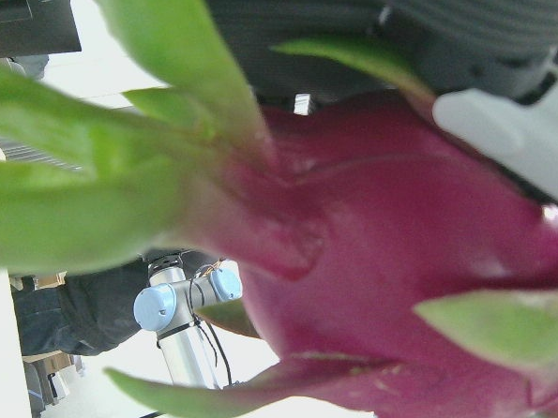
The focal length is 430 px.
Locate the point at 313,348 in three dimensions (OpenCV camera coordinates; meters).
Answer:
(0.008, 0.034, 0.105)

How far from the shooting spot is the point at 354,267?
0.309ft

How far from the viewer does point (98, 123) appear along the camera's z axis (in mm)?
85

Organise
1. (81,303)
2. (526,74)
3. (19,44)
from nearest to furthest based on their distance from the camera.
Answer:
(526,74), (19,44), (81,303)

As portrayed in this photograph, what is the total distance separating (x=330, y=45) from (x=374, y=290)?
5.2 centimetres

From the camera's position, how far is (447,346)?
9.8cm

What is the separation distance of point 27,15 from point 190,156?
3.439ft

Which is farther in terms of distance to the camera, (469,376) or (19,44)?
(19,44)

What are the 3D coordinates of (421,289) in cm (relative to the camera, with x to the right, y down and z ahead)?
(3.0, 1.7, 9.3)

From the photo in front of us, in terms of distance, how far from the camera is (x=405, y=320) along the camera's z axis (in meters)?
0.096

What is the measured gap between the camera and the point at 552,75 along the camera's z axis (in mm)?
77

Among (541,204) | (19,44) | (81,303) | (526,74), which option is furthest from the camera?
(81,303)

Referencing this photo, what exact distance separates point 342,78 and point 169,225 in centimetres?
5.0

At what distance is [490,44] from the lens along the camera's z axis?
0.069 metres

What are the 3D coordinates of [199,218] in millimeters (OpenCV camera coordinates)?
(-16, 2, 88)

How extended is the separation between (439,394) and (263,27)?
9.0 centimetres

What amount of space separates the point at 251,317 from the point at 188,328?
682 mm

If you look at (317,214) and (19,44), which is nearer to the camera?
(317,214)

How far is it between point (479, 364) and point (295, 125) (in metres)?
0.070

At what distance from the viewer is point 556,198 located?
0.287 feet

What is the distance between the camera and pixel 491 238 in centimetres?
9.2

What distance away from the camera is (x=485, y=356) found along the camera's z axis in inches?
3.65
